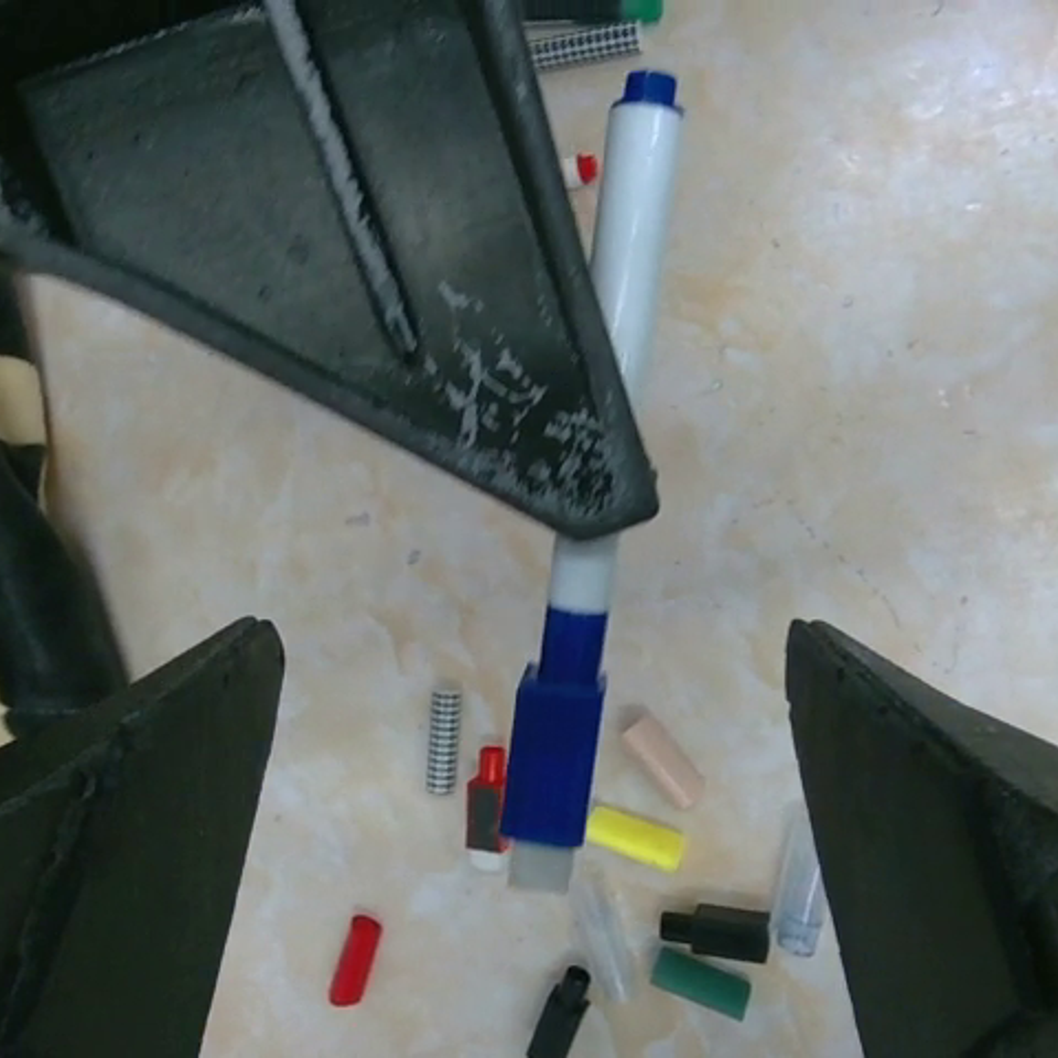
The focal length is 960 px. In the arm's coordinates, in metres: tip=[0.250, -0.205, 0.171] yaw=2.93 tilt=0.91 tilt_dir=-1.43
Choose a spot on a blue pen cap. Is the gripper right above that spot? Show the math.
Blue pen cap: pixel (649, 82)
Going straight down, the gripper lands at: (740, 575)
Error right in the image ≈ 0.026 m, ignoring height (the point only appears left of the landing spot because of the viewpoint)
Error up in the image ≈ 0.075 m
Image right, in the arm's axes = (cos(yaw), sin(yaw)) = (cos(2.93), sin(2.93)) = (-0.978, 0.210)
Image up, in the arm's axes = (-sin(yaw), cos(yaw)) = (-0.210, -0.978)
Move = error right × image right + error up × image up = 0.026 × (-0.978, 0.210) + 0.075 × (-0.210, -0.978) = (-0.041, -0.068) m
New position = tip + move = (0.250, -0.205) + (-0.041, -0.068) = (0.209, -0.273) m
Distance to move = √((-0.041)² + (-0.068)²) = 0.079 m
Lined up (within 0.02 m)? 0.079 ≥ 0.02, so no
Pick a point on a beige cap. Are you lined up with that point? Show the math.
Beige cap: pixel (649, 739)
Going straight down, the gripper lands at: (740, 575)
Error right in the image ≈ -0.026 m
Error up in the image ≈ -0.053 m
Image right, in the arm's axes = (cos(yaw), sin(yaw)) = (cos(2.93), sin(2.93)) = (-0.978, 0.210)
Image up, in the arm's axes = (-sin(yaw), cos(yaw)) = (-0.210, -0.978)
Move = error right × image right + error up × image up = -0.026 × (-0.978, 0.210) + (-0.053) × (-0.210, -0.978) = (0.037, 0.046) m
New position = tip + move = (0.250, -0.205) + (0.037, 0.046) = (0.287, -0.159) m
Distance to move = √(0.037² + 0.046²) = 0.059 m
Lined up (within 0.02 m)? 0.059 ≥ 0.02, so no
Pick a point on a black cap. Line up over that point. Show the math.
Black cap: pixel (726, 931)
Going straight down, the gripper lands at: (740, 575)
Error right in the image ≈ 0.000 m
Error up in the image ≈ -0.108 m
Image right, in the arm's axes = (cos(yaw), sin(yaw)) = (cos(2.93), sin(2.93)) = (-0.978, 0.210)
Image up, in the arm's axes = (-sin(yaw), cos(yaw)) = (-0.210, -0.978)
Move = error right × image right + error up × image up = 0.000 × (-0.978, 0.210) + (-0.108) × (-0.210, -0.978) = (0.023, 0.106) m
New position = tip + move = (0.250, -0.205) + (0.023, 0.106) = (0.273, -0.099) m
Distance to move = √(0.023² + 0.106²) = 0.108 m
Lined up before moving (within 0.02 m)? 0.108 ≥ 0.02, so no
